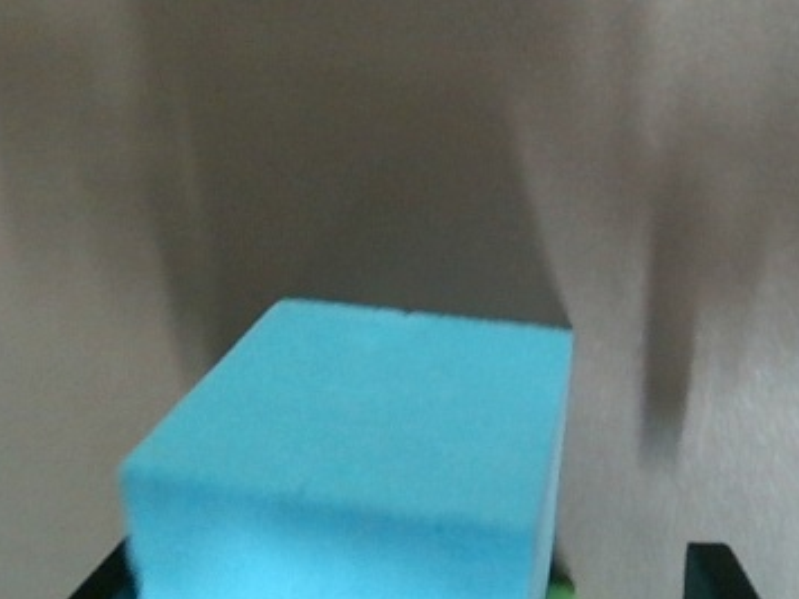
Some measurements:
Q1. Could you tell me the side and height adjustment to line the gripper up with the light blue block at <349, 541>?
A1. 7 mm to the left, 31 mm up

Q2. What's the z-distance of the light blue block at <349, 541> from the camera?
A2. ~111 mm

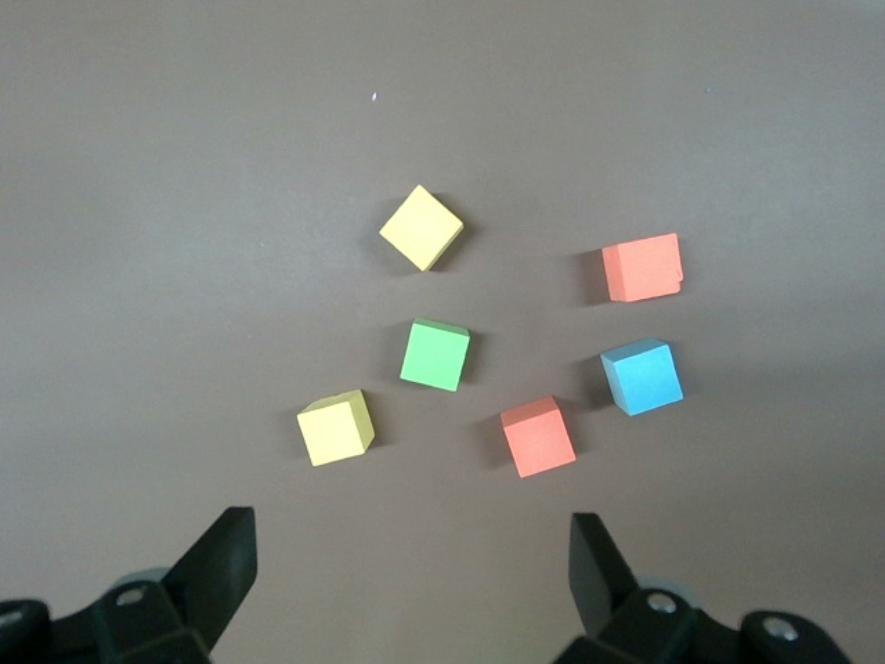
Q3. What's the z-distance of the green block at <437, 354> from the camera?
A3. ~562 mm

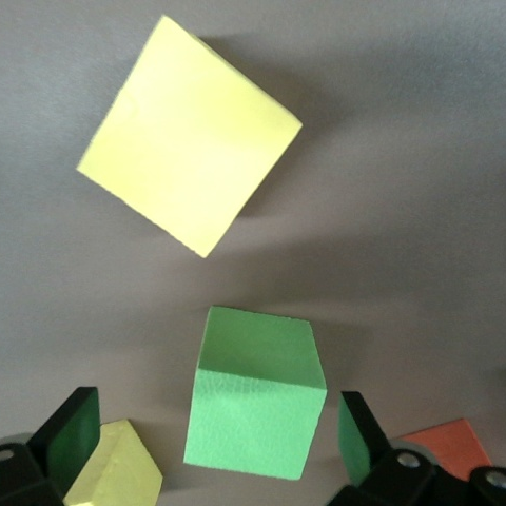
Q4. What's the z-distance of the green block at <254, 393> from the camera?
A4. ~188 mm

